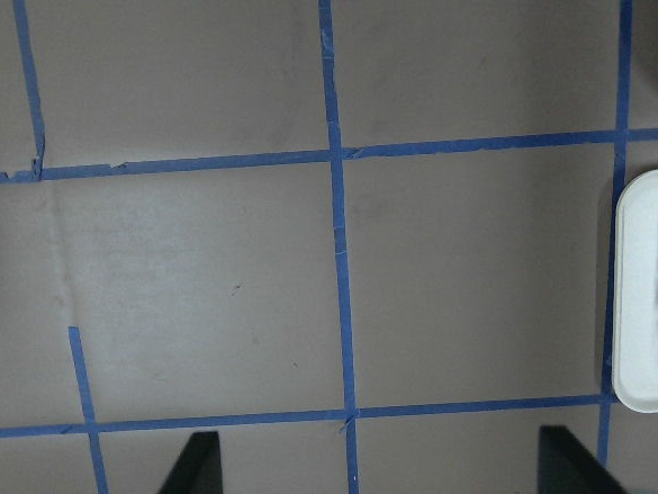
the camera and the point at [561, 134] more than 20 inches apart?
nope
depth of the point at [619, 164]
Close to 17.1 inches.
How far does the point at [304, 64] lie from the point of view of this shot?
Its depth is about 16.7 inches.
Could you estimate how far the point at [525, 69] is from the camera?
I'd estimate 16.6 inches.
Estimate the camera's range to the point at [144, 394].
Roughly 19.1 inches from the viewpoint.
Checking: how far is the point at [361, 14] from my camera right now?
Approximately 16.3 inches.
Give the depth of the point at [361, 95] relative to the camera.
About 16.8 inches.
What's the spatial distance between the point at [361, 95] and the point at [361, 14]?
Estimated: 2.4 inches.
